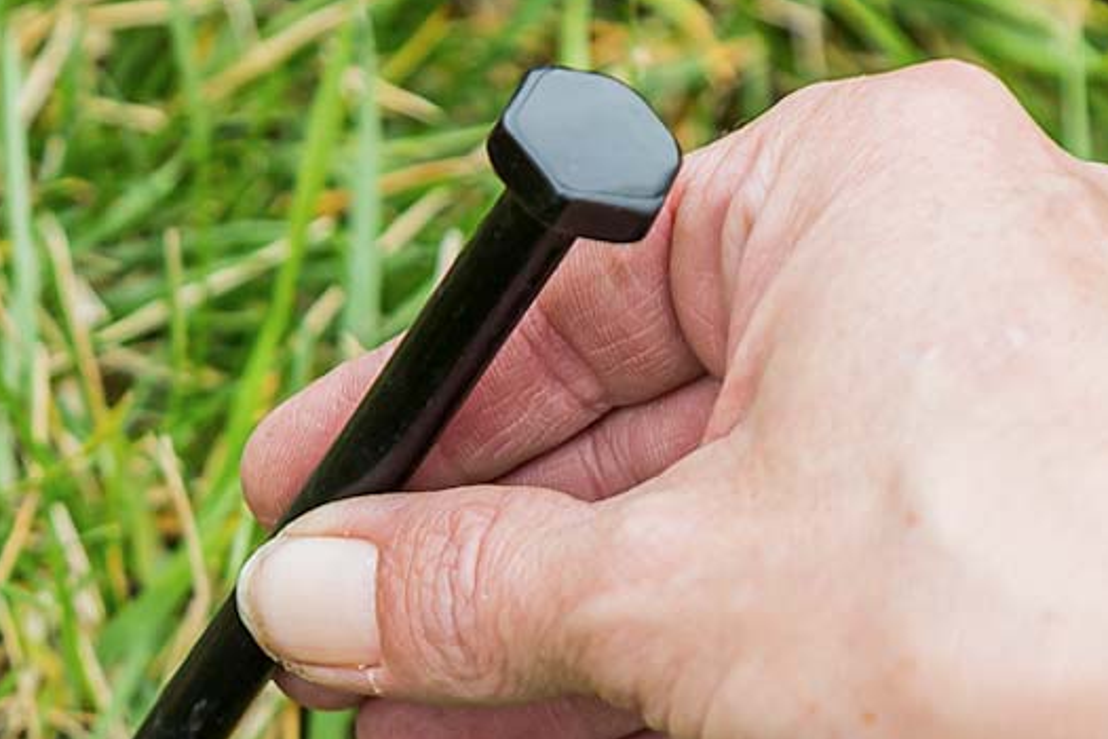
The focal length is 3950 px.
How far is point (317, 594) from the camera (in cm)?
42.8
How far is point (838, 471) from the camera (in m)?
0.396
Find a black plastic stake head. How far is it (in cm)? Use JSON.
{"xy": [583, 155], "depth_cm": 38.5}
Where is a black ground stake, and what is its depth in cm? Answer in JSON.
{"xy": [385, 442], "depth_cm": 42.6}
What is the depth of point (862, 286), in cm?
40.8
